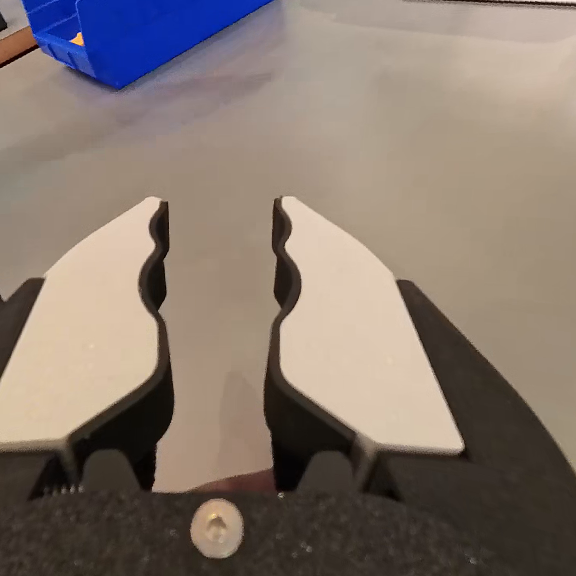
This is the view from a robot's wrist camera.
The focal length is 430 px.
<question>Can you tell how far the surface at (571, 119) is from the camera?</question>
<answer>28.2 centimetres</answer>
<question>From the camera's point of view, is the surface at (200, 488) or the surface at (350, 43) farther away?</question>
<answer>the surface at (350, 43)</answer>
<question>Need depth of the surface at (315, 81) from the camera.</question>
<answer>37.5 centimetres</answer>
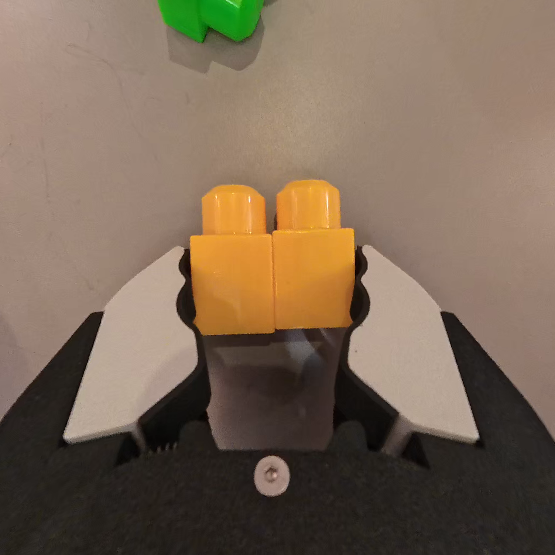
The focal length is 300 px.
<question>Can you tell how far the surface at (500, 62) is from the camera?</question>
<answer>13.9 centimetres</answer>
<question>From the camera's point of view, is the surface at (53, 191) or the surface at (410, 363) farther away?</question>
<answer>the surface at (53, 191)</answer>
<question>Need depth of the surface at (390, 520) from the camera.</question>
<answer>4.5 centimetres</answer>
